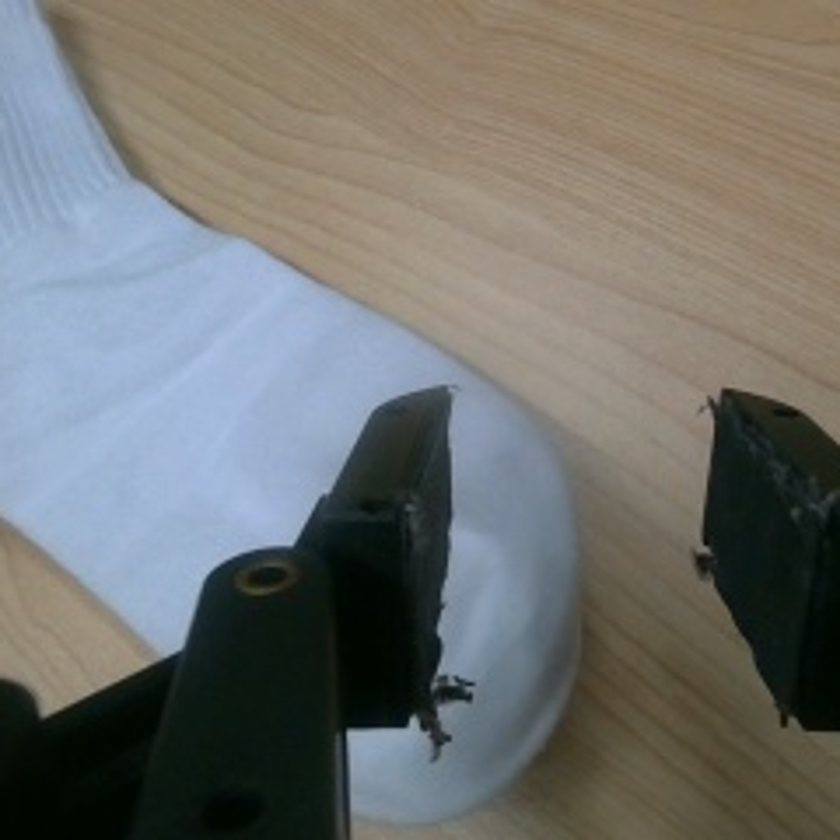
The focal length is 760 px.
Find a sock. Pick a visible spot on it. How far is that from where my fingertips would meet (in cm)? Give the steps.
Where the fingertips would meet: at (566, 463), depth: about 11.2 cm
Sock: at (117, 386), depth: about 18.0 cm
Forward = object depth - fingertip depth = 18.0 - 11.2 = 6.8 cm
Right of the fingertips: about -10.1 cm
Down from the fingertips: about -1.4 cm
Straight-line distance = sqrt(forward^2 + right^2 + down^2) = sqrt(6.8^2 + (-10.1)^2 + (-1.4)^2) = 12.3 cm
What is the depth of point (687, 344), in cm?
16.9
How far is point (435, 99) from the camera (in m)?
0.210
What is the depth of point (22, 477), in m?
0.170
